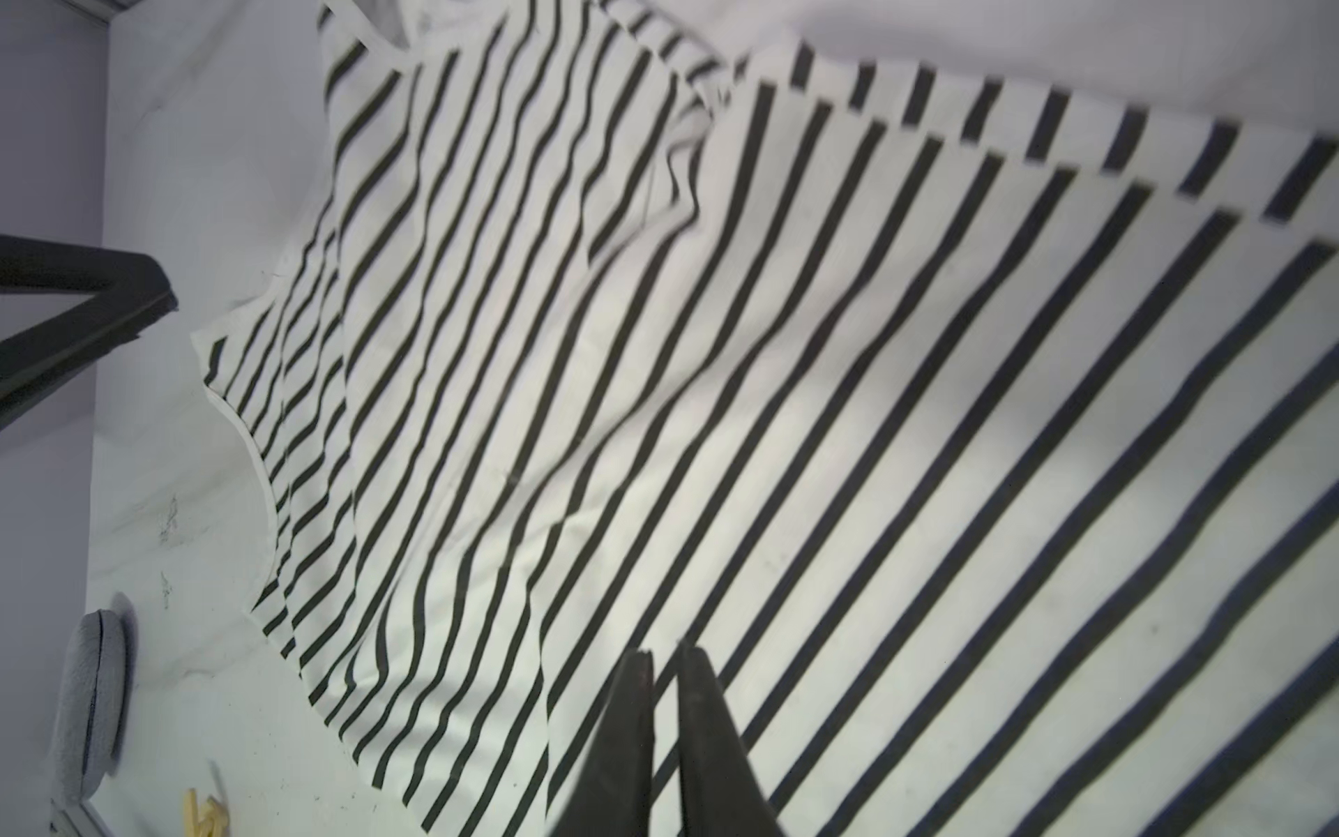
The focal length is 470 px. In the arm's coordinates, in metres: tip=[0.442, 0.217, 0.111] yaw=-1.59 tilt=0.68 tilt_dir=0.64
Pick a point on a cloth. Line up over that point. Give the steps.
Cloth: at (788, 358)
Where the gripper would land: (762, 564)
Offset right in the picture ≈ 0.011 m
Offset up in the picture ≈ 0.070 m
Picture right, in the arm's axes = (cos(yaw), sin(yaw)) = (cos(-1.59), sin(-1.59)) = (-0.019, -1.000)
Picture up, in the arm's axes = (-sin(yaw), cos(yaw)) = (1.000, -0.019)
Move = offset right * picture right + offset up * picture up = 0.011 * (-0.019, -1.000) + 0.070 * (1.000, -0.019) = (0.070, -0.012) m
Target = tip + move = (0.442, 0.217) + (0.070, -0.012) = (0.512, 0.205) m
Distance to move = sqrt(0.070^2 + (-0.012)^2) = 0.071 m
Lined up before the move (within 0.02 m)? 0.071 >= 0.02, so no
